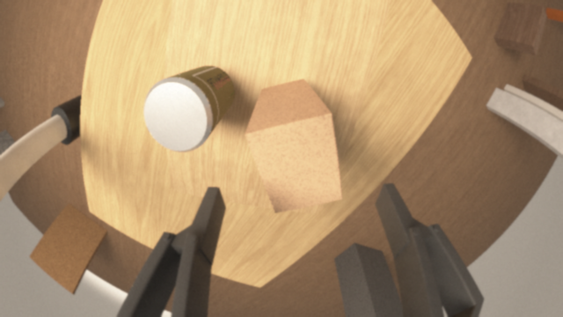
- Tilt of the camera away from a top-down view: 31 deg
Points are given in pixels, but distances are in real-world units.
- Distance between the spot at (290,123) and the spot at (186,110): 4in
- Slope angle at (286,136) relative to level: 0 deg
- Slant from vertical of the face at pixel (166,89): 90 deg
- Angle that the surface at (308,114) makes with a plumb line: 0 deg
